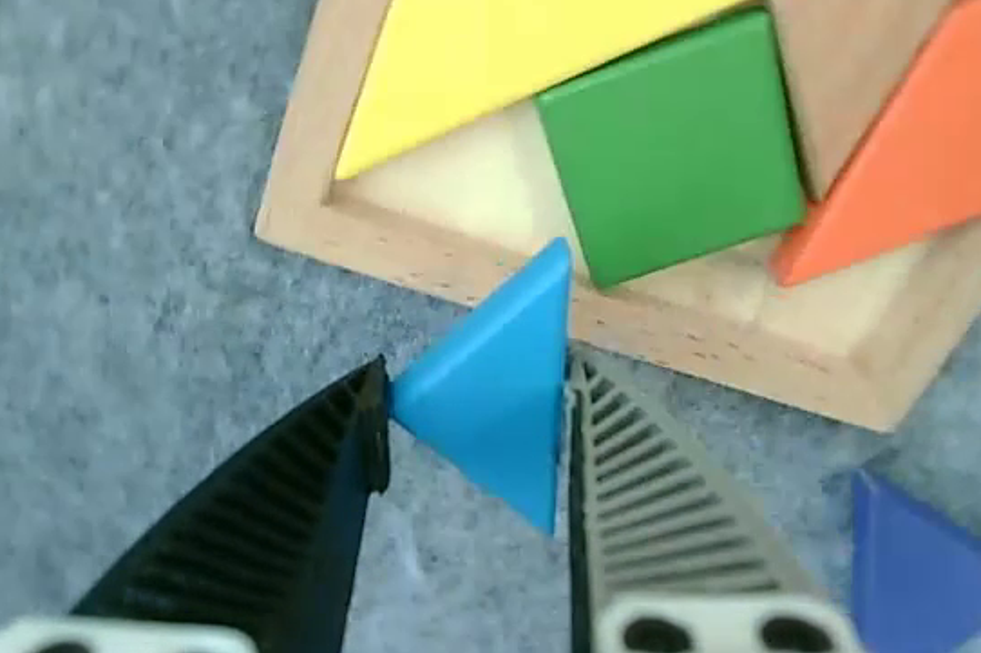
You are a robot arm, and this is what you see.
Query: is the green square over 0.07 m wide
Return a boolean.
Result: false
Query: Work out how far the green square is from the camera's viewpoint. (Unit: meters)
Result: 0.125 m
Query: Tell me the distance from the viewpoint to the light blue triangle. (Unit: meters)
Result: 0.119 m
